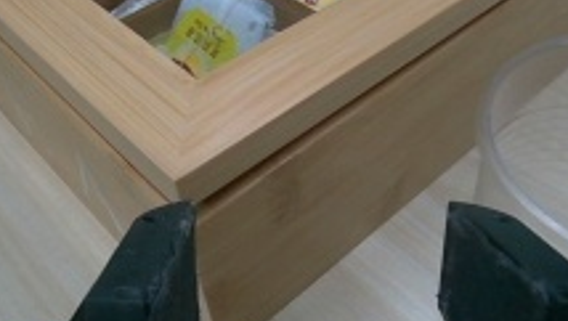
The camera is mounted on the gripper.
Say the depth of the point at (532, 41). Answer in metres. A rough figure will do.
Maybe 0.23 m.
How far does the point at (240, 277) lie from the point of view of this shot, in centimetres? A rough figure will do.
Roughly 17 cm from the viewpoint.
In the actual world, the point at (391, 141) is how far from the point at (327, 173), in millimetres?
Around 31 mm, point to point.
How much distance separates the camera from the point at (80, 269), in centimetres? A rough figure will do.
21 cm.
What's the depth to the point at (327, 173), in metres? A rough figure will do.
0.17 m or so.
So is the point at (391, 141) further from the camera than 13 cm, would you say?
Yep.
